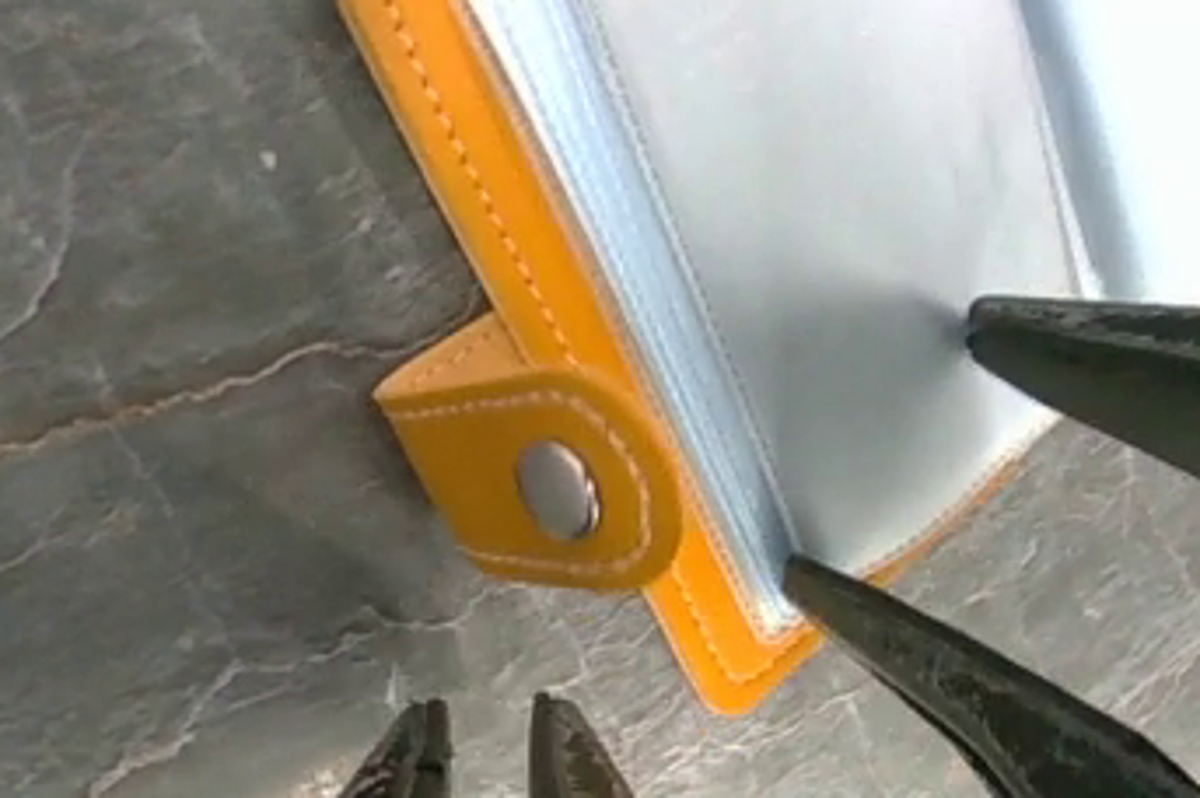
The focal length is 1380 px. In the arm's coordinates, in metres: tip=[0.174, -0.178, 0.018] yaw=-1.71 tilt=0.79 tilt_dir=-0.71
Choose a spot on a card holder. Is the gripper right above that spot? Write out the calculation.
Card holder: at (659, 533)
Going straight down, the gripper lands at: (433, 711)
Offset right in the picture ≈ 0.003 m
Offset up in the picture ≈ 0.028 m
Picture right, in the arm's axes = (cos(yaw), sin(yaw)) = (cos(-1.71), sin(-1.71)) = (-0.139, -0.990)
Picture up, in the arm's axes = (-sin(yaw), cos(yaw)) = (0.990, -0.139)
Move = offset right * picture right + offset up * picture up = 0.003 * (-0.139, -0.990) + 0.028 * (0.990, -0.139) = (0.027, -0.007) m
New position = tip + move = (0.174, -0.178) + (0.027, -0.007) = (0.201, -0.185) m
Length of the move = sqrt(0.027^2 + (-0.007)^2) = 0.028 m
Lined up (within 0.02 m)? 0.028 >= 0.02, so no
